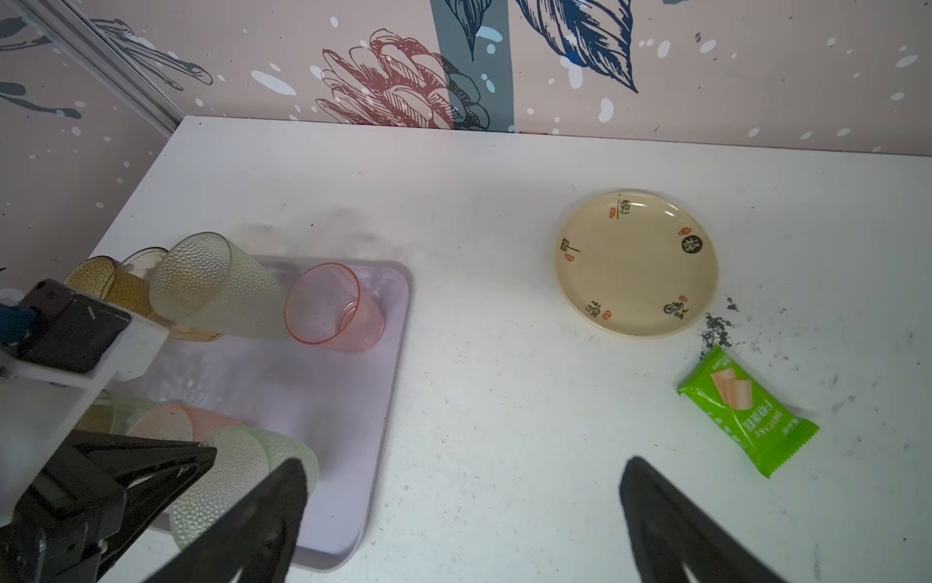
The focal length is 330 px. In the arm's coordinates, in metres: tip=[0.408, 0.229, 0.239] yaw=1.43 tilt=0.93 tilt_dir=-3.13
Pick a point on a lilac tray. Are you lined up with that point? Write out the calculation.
Lilac tray: pixel (312, 393)
Going straight down, the gripper lands at: (511, 459)
Offset right in the image ~ -0.204 m
Offset up in the image ~ 0.060 m
Image right, in the arm's axes = (cos(yaw), sin(yaw)) = (cos(1.43), sin(1.43)) = (0.140, 0.990)
Image up, in the arm's axes = (-sin(yaw), cos(yaw)) = (-0.990, 0.140)
Move = offset right * image right + offset up * image up = -0.204 * (0.140, 0.990) + 0.060 * (-0.990, 0.140) = (-0.088, -0.194) m
Goal = tip + move = (0.408, 0.229) + (-0.088, -0.194) = (0.320, 0.035) m
Distance to move = sqrt((-0.088)**2 + (-0.194)**2) = 0.213 m
Lined up (within 0.02 m)? 0.213 >= 0.02, so no
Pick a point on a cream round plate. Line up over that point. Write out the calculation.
Cream round plate: pixel (636, 260)
Going straight down, the gripper lands at: (511, 459)
Offset right in the image ~ 0.140 m
Offset up in the image ~ 0.171 m
Image right, in the arm's axes = (cos(yaw), sin(yaw)) = (cos(1.43), sin(1.43)) = (0.140, 0.990)
Image up, in the arm's axes = (-sin(yaw), cos(yaw)) = (-0.990, 0.140)
Move = offset right * image right + offset up * image up = 0.140 * (0.140, 0.990) + 0.171 * (-0.990, 0.140) = (-0.150, 0.163) m
Goal = tip + move = (0.408, 0.229) + (-0.150, 0.163) = (0.258, 0.392) m
Distance to move = sqrt((-0.150)**2 + 0.163**2) = 0.222 m
Lined up to begin with (within 0.02 m)? 0.222 >= 0.02, so no
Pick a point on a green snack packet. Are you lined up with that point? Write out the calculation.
Green snack packet: pixel (726, 393)
Going straight down, the gripper lands at: (511, 459)
Offset right in the image ~ 0.180 m
Offset up in the image ~ 0.044 m
Image right, in the arm's axes = (cos(yaw), sin(yaw)) = (cos(1.43), sin(1.43)) = (0.140, 0.990)
Image up, in the arm's axes = (-sin(yaw), cos(yaw)) = (-0.990, 0.140)
Move = offset right * image right + offset up * image up = 0.180 * (0.140, 0.990) + 0.044 * (-0.990, 0.140) = (-0.018, 0.184) m
Goal = tip + move = (0.408, 0.229) + (-0.018, 0.184) = (0.390, 0.413) m
Distance to move = sqrt((-0.018)**2 + 0.184**2) = 0.185 m
Lined up (within 0.02 m)? 0.185 >= 0.02, so no
